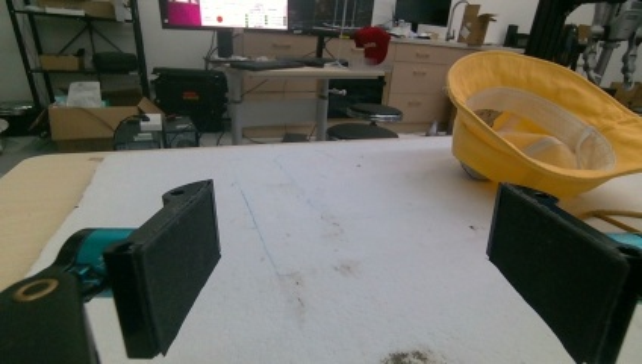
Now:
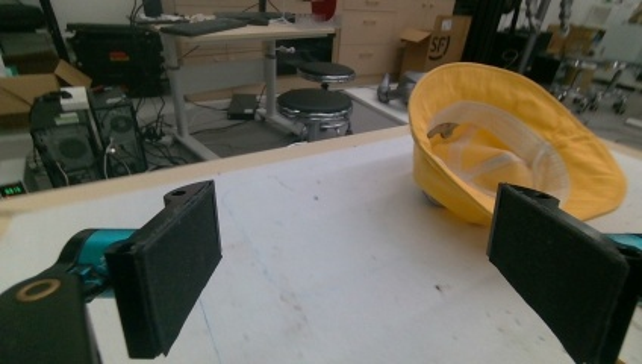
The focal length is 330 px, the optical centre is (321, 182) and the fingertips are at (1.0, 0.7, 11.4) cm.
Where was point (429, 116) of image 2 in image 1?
[468, 92]
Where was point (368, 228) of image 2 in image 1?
[406, 187]
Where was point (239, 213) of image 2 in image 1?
[289, 168]
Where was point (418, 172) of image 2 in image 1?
[456, 141]
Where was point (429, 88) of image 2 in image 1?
[467, 68]
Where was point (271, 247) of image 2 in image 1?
[316, 189]
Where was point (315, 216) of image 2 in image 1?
[357, 175]
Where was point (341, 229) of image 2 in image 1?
[380, 185]
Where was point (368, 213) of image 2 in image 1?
[407, 178]
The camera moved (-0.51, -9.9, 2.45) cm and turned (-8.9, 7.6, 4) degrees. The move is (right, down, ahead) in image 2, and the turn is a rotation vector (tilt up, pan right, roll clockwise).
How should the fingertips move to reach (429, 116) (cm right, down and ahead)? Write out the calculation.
In image 1: (468, 92)
Lens distortion: small
Without the rotation = (468, 92) rotated by (8.9, -7.6, -4) degrees = (417, 31)
Disparity in y = 31 - 116 = -85 px
Pixels from centre = 31 - 182 = -151 px
Depth = (focal length * move down - pixels from centre * move ahead) / disparity = (330 * (-9.9) - (-151) * 2.45) / (-85) = (-3267 - (-369.95)) / (-85) = -2897.05 / (-85) = 34.1 cm
Right of the camera = (x - centre x) * depth / focal length = (429 - 321) * 34.1 / 330 = 11.2 cm
Down from the camera = (y - centre y) * depth / focal length = (116 - 182) * 34.1 / 330 = -6.8 cm
From the fingertips = (right, down, depth) - fingertips = (11.2, -6.8, 34.1) - (1.0, 0.7, 11.4) = (10.2, -7.5, 22.7) cm
Between the fingers? no
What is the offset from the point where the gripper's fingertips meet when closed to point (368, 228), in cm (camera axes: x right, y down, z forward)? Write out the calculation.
In image 1: (406, 187)
Lens distortion: small
Without the rotation = (406, 187) rotated by (8.9, -7.6, -4) degrees = (360, 132)
Disparity in y = 132 - 228 = -96 px
Pixels from centre = 132 - 182 = -50 px
Depth = (focal length * move down - pixels from centre * move ahead) / disparity = (330 * (-9.9) - (-50) * 2.45) / (-96) = (-3267 - (-122.5)) / (-96) = -3144.5 / (-96) = 32.8 cm
Right of the camera = (x - centre x) * depth / focal length = (368 - 321) * 32.8 / 330 = 4.7 cm
Down from the camera = (y - centre y) * depth / focal length = (228 - 182) * 32.8 / 330 = 4.6 cm
From the fingertips = (right, down, depth) - fingertips = (4.7, 4.6, 32.8) - (1.0, 0.7, 11.4) = (3.7, 3.9, 21.4) cm
Between the fingers? no
